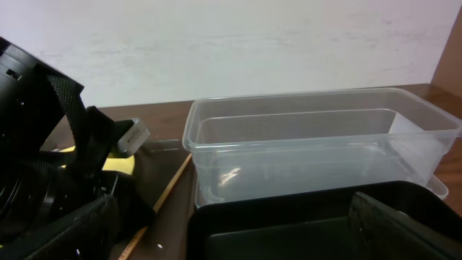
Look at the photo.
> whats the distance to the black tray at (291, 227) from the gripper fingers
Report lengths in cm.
20.5 cm
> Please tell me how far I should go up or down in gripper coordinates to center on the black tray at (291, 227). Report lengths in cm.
14.4 cm down
